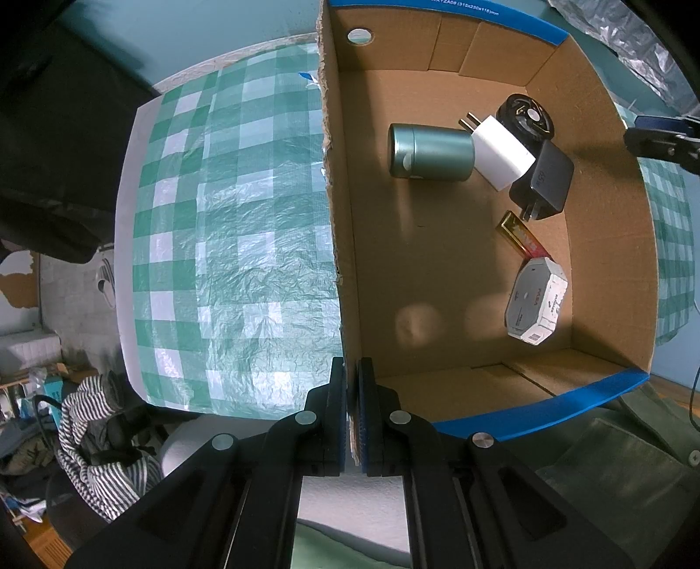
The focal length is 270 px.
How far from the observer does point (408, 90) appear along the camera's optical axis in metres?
0.20

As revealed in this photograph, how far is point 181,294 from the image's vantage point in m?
0.22

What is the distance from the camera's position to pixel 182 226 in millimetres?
220

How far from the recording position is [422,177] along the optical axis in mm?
186

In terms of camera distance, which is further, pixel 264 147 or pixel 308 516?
pixel 308 516

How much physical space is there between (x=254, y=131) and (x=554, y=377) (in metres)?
0.34

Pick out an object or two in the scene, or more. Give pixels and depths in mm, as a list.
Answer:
- white charger (502, 153): 157 mm
- round black fan (527, 116): 169 mm
- white octagonal box (536, 300): 164 mm
- dark charger (543, 179): 162 mm
- cardboard box (437, 262): 208 mm
- green tin (431, 152): 165 mm

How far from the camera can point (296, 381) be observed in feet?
0.71

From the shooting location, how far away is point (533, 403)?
119 mm

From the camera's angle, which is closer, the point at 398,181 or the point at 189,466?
the point at 189,466

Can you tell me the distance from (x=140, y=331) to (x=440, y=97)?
0.40m

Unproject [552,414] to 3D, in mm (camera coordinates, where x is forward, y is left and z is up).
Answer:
(103, -112, -66)

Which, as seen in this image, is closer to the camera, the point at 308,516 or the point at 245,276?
the point at 245,276

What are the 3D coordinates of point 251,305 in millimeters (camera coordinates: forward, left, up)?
(218, 82, -9)

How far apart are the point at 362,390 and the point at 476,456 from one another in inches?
1.93

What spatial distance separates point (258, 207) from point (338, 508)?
63.1 centimetres

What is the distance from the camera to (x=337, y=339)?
21.5cm

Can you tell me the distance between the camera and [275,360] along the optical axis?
0.22m
